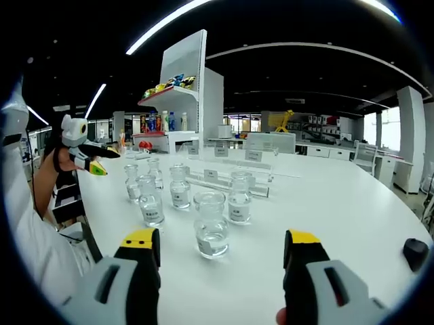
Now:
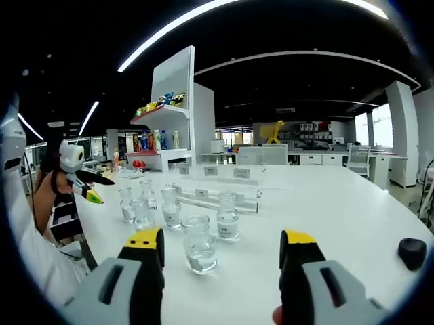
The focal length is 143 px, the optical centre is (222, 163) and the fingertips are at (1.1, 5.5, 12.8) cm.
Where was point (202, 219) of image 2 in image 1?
[217, 196]
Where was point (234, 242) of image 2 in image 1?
[245, 226]
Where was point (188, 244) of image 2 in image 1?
[199, 225]
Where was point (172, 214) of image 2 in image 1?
[180, 194]
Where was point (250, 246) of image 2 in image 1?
[261, 230]
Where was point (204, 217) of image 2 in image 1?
[220, 195]
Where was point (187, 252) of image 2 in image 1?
[197, 234]
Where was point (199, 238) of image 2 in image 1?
[211, 218]
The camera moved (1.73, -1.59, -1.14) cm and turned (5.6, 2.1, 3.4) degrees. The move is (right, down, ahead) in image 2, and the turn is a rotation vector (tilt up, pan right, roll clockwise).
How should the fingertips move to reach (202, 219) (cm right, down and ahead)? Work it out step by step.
In image 1: (217, 196)
Lens distortion: too large to triangulate
Estimated depth ≈ 17.6 cm
Right of the camera ≈ -2.6 cm
Down from the camera ≈ 7.3 cm
Offset = (right, down, depth) - fingertips = (-2.6, 7.3, 17.6) - (1.1, 5.5, 12.8) = (-3.7, 1.8, 4.8) cm
Between the fingers? no
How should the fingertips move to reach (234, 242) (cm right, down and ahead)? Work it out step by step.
In image 1: (245, 226)
Lens distortion: large, but it mostly cancels out here
Corrected for the turn = (245, 226) rotated by (-5.6, -2.1, -3.4) degrees = (245, 242)
Disparity in x = 245 - 234 = 11 px
Pixels from centre = 245 - 222 = 23 px
Depth = (focal length * move right - pixels from centre * move ahead) / disparity = (143 * 1.73 - 23 * (-1.14)) / 11 = (247.39 - (-26.22)) / 11 = 273.61 / 11 = 24.9 cm
Right of the camera ≈ 2.5 cm
Down from the camera ≈ 15.6 cm
Offset = (right, down, depth) - fingertips = (2.5, 15.6, 24.9) - (1.1, 5.5, 12.8) = (1.4, 10.1, 12.1) cm
Between the fingers? no
